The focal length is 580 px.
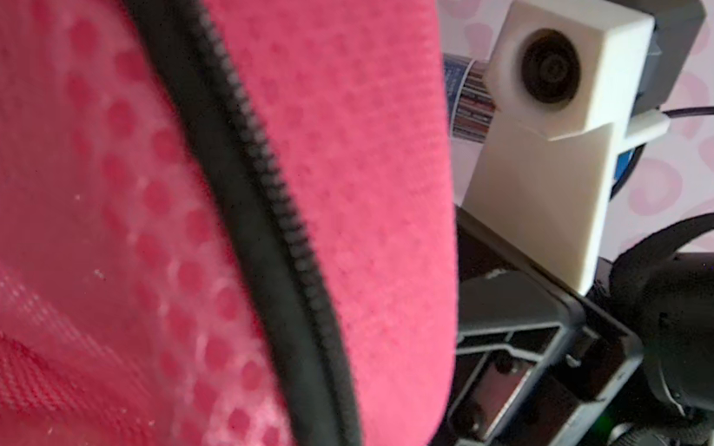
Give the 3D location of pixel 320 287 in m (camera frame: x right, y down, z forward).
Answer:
(-0.005, 0.006, 0.062)

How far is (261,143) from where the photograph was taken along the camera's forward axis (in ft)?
0.19

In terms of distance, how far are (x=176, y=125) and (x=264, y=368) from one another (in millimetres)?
25

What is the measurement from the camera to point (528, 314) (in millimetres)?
181

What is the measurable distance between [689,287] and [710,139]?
18.97 inches

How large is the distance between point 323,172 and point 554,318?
0.454 feet

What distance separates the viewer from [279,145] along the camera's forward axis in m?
0.06

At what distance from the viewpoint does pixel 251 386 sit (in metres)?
0.06

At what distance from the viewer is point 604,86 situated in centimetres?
17.2

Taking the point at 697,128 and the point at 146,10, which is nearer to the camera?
the point at 146,10

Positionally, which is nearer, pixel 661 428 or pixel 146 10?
pixel 146 10

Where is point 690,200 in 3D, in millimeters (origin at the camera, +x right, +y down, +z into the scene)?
(330, -21, 675)

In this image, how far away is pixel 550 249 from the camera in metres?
0.20

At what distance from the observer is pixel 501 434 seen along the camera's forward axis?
7.85 inches

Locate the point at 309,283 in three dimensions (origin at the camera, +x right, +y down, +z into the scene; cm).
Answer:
(-0.6, 0.6, 6.1)

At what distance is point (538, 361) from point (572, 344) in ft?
0.06

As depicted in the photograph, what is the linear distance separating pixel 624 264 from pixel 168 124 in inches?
8.88

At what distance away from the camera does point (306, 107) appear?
0.06 meters

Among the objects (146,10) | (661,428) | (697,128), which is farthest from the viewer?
(697,128)

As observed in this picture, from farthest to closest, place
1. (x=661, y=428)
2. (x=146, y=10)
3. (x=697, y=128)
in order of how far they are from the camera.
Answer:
(x=697, y=128)
(x=661, y=428)
(x=146, y=10)

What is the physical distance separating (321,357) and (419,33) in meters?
0.04

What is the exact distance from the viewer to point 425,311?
0.08 metres
